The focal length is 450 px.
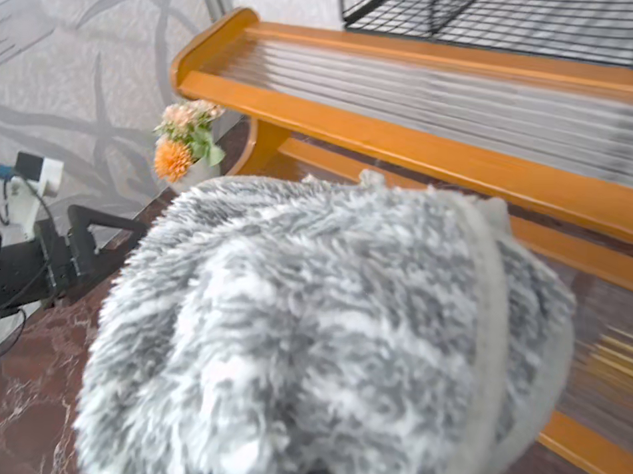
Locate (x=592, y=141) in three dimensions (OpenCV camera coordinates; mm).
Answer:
(134, -45, 251)

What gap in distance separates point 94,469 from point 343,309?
0.185ft

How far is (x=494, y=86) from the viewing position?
0.29 meters

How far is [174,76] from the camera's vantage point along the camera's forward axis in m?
0.38

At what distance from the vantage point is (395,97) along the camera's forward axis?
307mm

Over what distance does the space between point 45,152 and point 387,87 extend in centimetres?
57.8

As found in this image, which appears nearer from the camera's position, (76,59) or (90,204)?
(76,59)

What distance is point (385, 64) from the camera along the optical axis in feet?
1.10

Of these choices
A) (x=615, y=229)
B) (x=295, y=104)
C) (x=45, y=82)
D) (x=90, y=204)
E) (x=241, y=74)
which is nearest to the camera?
(x=615, y=229)

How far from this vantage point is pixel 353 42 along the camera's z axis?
35.8 centimetres

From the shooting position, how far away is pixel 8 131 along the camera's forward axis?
1.942 ft

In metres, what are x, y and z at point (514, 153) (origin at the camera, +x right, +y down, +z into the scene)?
(0.100, -0.041, 0.255)

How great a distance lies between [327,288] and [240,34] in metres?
0.39

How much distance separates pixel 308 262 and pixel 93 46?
0.72 metres

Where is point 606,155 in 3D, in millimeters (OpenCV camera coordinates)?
(137, -37, 243)

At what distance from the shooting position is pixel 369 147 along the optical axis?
28.2cm

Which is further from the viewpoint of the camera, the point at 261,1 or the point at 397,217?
the point at 261,1

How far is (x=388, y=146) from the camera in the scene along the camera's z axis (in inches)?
10.87

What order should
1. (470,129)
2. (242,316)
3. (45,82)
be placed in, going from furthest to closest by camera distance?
(45,82) > (470,129) > (242,316)

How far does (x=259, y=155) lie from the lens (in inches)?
19.20

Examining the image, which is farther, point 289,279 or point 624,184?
point 624,184

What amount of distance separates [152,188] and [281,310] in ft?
2.68

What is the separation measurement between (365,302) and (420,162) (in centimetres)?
19.6
